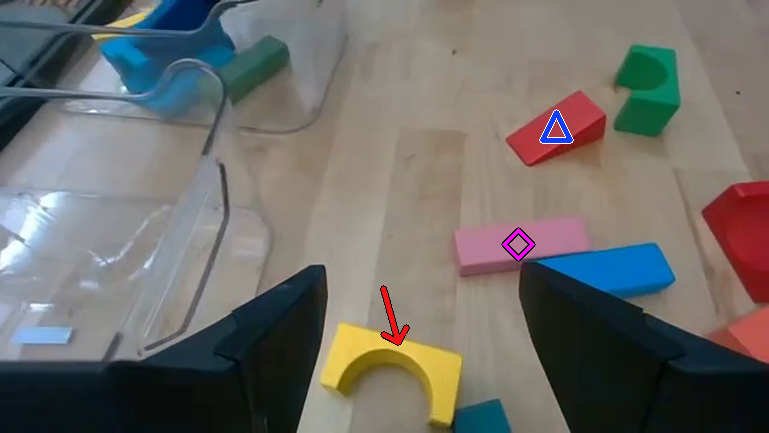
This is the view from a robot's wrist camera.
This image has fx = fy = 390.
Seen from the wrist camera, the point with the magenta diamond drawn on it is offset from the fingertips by 0.063 m to the right.
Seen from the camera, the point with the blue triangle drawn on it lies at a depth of 0.262 m.
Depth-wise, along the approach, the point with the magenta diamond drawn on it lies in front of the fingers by 0.104 m.
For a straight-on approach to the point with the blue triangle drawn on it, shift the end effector 0.103 m to the right and 0.025 m up.
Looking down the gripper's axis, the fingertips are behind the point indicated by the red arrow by 0.050 m.
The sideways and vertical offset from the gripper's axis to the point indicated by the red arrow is 0.005 m to the left and 0.056 m down.
